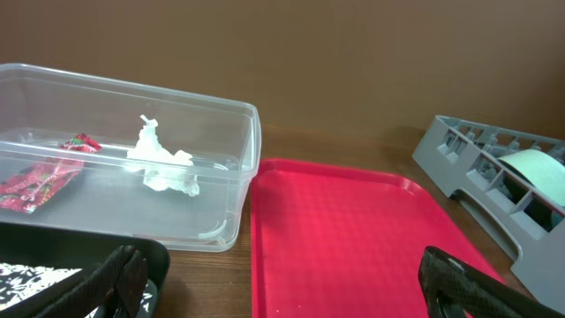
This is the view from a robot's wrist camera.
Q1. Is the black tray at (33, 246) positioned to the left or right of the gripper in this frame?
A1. Left

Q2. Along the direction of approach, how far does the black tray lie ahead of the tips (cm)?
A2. About 11.1 centimetres

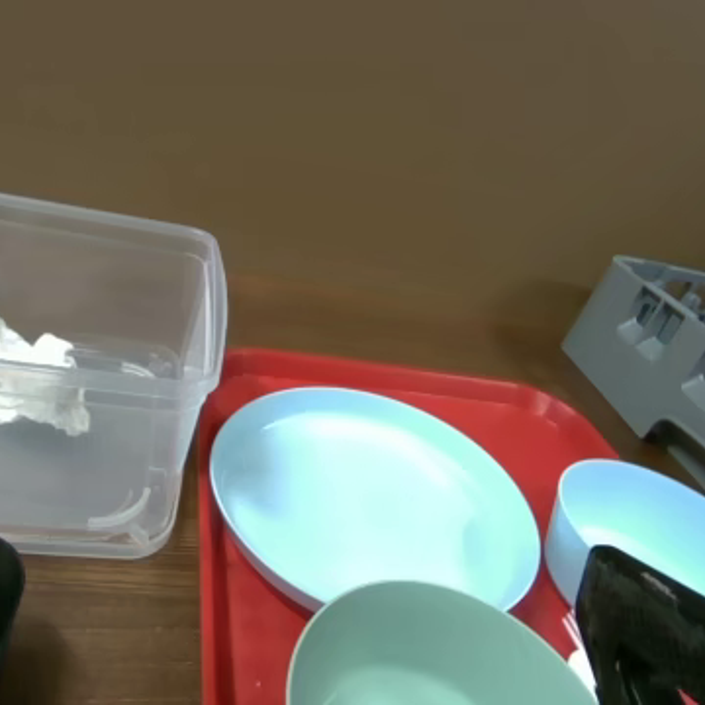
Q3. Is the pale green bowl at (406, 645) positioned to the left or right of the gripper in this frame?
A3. Right

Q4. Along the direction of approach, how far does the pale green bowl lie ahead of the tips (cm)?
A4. About 11.6 centimetres

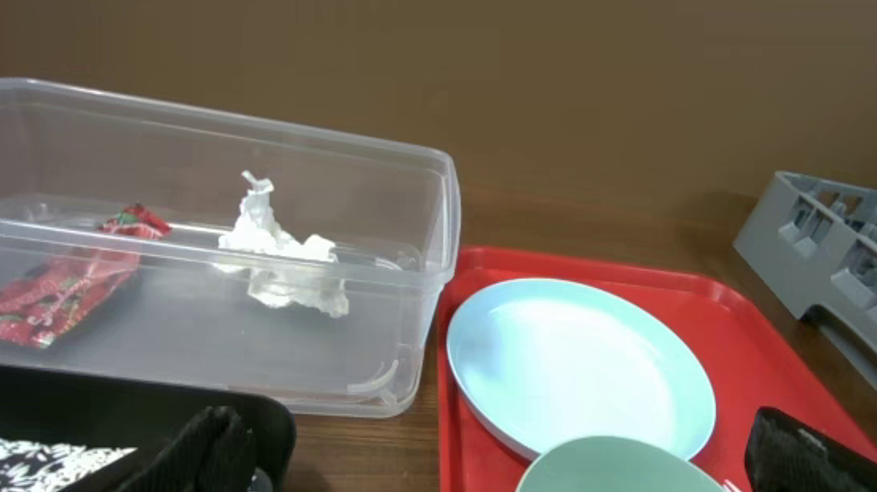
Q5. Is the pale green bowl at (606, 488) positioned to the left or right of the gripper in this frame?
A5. Right

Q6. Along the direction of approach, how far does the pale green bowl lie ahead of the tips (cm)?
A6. About 11.6 centimetres

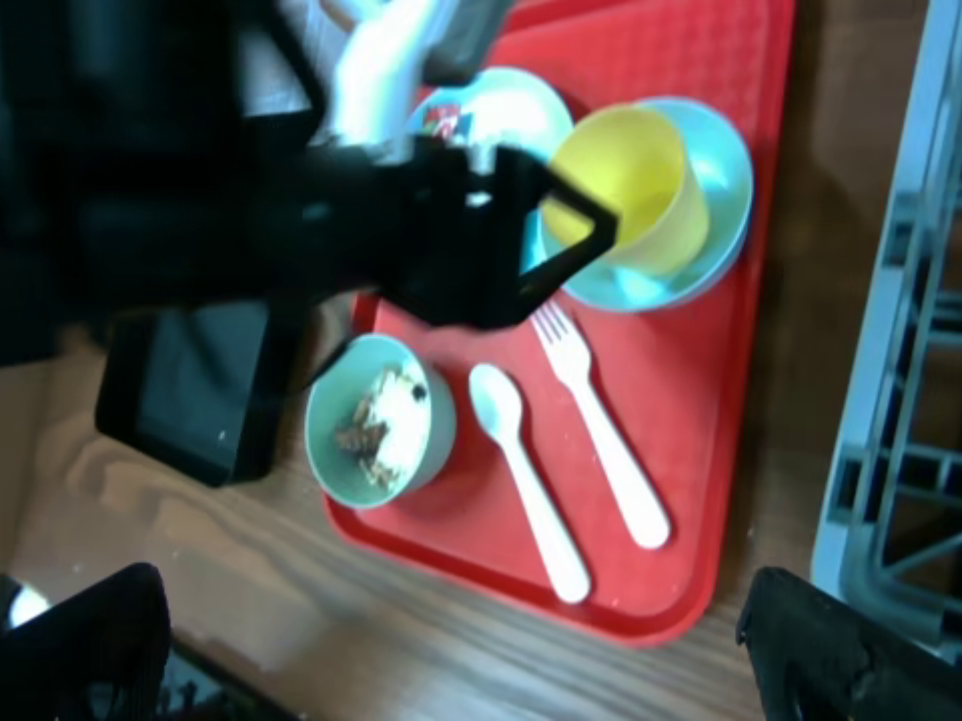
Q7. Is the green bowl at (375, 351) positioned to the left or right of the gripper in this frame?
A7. Left

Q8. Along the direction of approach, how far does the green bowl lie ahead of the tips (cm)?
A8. About 36.9 centimetres

